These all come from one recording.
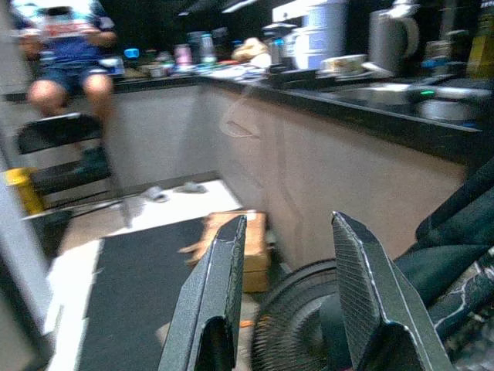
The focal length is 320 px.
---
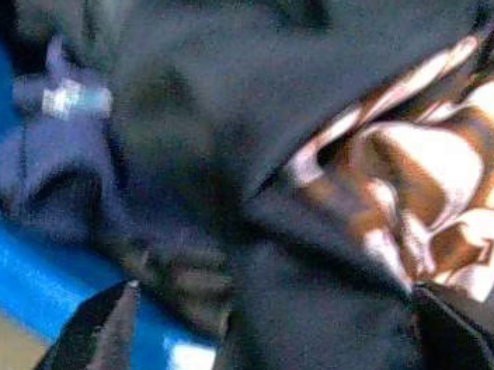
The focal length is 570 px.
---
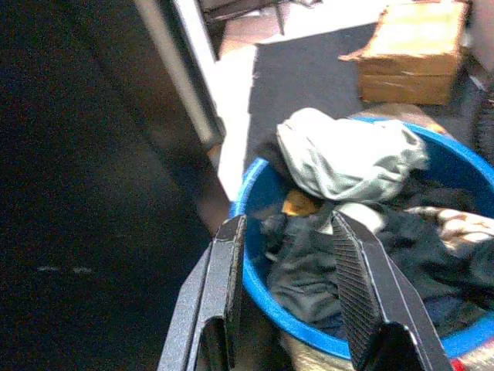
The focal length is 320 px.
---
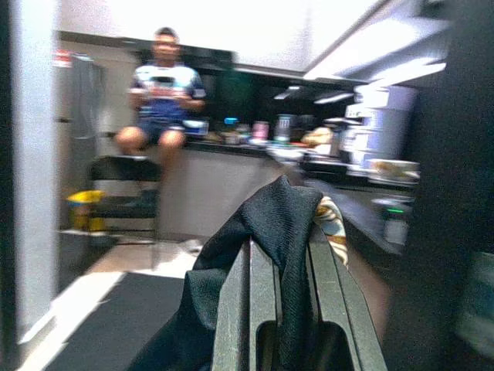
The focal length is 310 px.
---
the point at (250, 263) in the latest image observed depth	80 mm
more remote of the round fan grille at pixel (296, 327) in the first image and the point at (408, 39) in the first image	The point at (408, 39) in the first image
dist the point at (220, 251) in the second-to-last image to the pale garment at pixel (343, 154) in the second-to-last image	324 mm
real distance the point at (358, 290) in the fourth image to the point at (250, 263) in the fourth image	27 mm
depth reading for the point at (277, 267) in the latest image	79 mm
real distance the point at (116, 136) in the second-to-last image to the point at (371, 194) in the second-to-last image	301 mm
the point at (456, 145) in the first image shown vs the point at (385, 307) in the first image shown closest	The point at (385, 307) in the first image shown
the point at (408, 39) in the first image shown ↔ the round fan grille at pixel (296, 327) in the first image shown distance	858 mm
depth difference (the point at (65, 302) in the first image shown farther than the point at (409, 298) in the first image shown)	1150 mm
